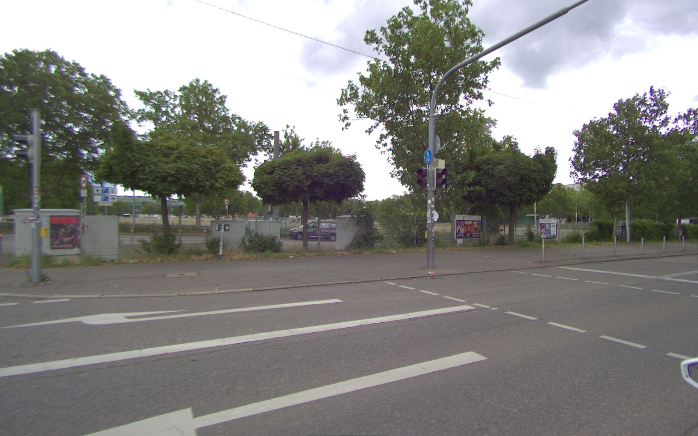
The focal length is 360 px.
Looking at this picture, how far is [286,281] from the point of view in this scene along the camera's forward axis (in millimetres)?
7983

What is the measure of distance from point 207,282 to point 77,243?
216 inches

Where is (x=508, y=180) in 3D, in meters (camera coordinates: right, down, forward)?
(7.60, -1.87, 17.42)

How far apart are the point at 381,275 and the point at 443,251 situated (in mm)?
6105

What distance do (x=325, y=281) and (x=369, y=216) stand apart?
285 inches

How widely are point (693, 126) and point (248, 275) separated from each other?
40.4m

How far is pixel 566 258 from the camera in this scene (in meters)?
14.1

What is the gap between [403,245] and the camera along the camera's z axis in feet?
51.6

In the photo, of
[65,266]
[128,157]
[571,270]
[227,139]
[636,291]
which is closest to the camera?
[636,291]

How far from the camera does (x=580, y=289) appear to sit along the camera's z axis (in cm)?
785

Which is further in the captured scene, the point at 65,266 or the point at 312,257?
the point at 312,257

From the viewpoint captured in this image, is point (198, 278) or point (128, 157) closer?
point (198, 278)

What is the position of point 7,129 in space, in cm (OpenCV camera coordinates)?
(-2693, -685, 2796)

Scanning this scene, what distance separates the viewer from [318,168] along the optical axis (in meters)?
12.3

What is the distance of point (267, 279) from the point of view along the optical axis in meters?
8.09

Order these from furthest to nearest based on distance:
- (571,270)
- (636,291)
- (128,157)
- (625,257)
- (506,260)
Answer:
1. (625,257)
2. (506,260)
3. (571,270)
4. (128,157)
5. (636,291)

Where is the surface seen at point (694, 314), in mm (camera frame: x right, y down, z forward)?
(5693, 1495, 5951)

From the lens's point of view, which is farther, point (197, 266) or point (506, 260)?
point (506, 260)

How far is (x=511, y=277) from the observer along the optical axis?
9.68 metres

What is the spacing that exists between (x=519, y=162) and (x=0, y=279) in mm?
18435

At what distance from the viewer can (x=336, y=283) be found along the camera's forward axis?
8153 millimetres

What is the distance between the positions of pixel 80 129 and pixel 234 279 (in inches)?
1223

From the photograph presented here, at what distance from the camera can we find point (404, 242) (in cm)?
1644
